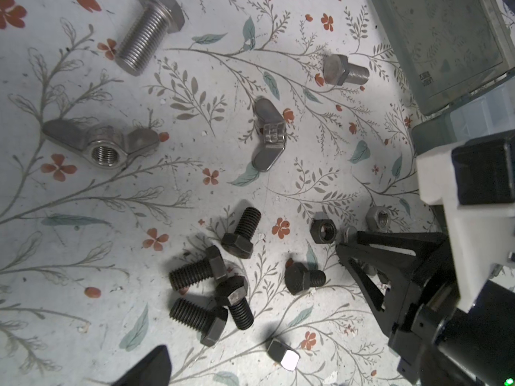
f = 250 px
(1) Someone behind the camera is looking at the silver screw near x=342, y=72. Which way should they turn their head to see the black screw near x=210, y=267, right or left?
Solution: Left
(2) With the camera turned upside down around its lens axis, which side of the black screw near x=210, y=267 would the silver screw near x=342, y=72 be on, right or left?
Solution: Left
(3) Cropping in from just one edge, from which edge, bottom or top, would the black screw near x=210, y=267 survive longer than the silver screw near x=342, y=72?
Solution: Top
